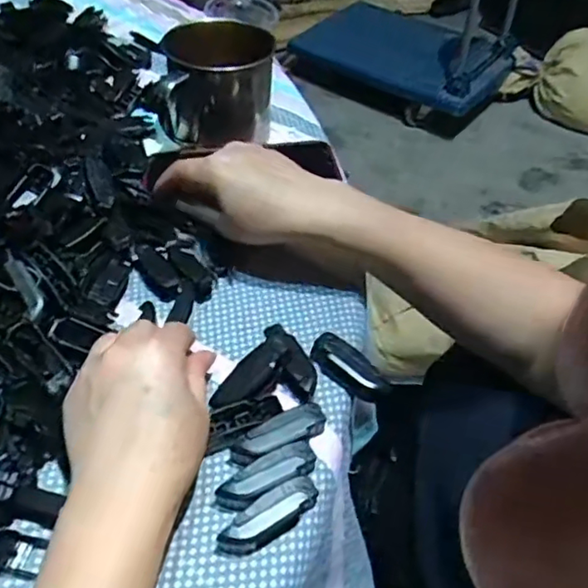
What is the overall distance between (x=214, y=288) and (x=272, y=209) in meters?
0.075

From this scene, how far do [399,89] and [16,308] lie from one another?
1.889m

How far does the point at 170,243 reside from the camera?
433mm

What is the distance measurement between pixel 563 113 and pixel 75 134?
6.674 ft

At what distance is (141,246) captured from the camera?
43.2 cm

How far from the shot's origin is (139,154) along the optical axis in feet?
1.657

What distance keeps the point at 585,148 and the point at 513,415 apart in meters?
1.942

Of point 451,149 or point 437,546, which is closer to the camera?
point 437,546

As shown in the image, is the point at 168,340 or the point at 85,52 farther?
the point at 85,52

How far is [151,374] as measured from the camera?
0.291 metres

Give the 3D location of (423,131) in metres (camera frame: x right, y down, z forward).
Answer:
(0.450, -0.566, 2.090)

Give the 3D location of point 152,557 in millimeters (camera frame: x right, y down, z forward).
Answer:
(-61, 113, 262)

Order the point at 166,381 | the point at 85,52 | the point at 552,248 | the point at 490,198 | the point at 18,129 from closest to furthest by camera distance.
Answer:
the point at 166,381, the point at 18,129, the point at 85,52, the point at 552,248, the point at 490,198

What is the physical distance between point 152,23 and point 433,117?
154.0 cm

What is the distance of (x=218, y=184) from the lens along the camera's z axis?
1.299ft

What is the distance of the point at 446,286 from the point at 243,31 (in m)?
0.285

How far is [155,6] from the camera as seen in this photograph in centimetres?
73.9

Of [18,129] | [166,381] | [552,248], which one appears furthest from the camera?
[552,248]

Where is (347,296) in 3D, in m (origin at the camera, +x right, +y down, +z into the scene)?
(0.038, 0.001, 0.424)

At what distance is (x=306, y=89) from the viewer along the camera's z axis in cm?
211.9

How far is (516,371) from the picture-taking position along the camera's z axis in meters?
0.433

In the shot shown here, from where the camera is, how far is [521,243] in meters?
0.918

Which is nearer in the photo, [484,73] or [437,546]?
[437,546]
